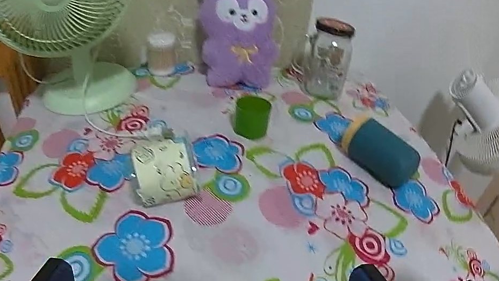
- In the robot's view, is the green cup wider than 30 millimeters?
- Yes
- To place the white fan at the horizontal centre of the image, should we move it left or right?
- Left
- Given the green cup, is the white fan down or up from it in the picture?
- Down
